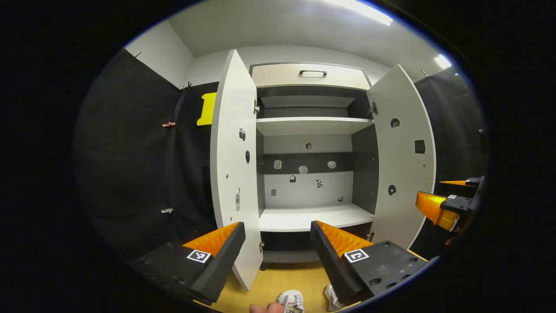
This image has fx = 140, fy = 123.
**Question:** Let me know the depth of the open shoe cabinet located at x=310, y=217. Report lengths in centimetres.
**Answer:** About 52.3 centimetres

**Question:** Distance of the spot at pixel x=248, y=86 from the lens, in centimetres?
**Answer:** About 38.8 centimetres

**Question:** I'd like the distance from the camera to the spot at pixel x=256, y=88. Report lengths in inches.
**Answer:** About 19.6 inches

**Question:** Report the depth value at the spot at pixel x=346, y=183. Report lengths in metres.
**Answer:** About 0.687 metres

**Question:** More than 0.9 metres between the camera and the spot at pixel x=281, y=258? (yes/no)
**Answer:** No

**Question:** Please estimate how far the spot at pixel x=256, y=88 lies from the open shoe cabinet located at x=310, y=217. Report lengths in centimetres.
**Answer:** About 64.6 centimetres

